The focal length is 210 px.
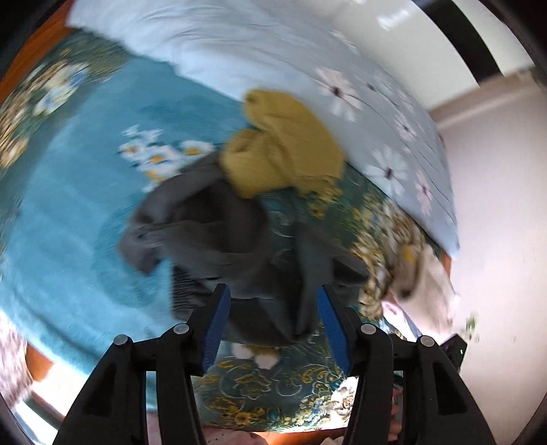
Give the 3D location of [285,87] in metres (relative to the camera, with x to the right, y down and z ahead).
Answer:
(0.030, -0.367, 0.433)

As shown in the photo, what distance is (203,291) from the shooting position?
295 mm

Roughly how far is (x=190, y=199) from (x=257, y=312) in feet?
0.728

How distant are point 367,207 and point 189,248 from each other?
1.618 ft

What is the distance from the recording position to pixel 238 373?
1.207ft

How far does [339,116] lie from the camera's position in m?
0.506

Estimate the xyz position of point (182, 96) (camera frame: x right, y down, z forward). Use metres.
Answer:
(-0.216, -0.326, 0.384)

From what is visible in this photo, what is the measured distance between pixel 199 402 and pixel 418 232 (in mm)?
826

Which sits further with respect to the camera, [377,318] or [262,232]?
[377,318]

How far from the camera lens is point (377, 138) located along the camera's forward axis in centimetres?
58.0

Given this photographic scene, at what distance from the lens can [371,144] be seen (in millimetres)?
556

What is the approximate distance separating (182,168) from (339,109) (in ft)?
1.521

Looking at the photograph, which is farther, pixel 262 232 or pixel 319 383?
pixel 319 383

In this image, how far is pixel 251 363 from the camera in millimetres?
384

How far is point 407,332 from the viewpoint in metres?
0.465

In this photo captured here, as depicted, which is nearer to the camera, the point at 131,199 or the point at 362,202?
the point at 131,199

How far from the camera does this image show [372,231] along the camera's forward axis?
554 mm
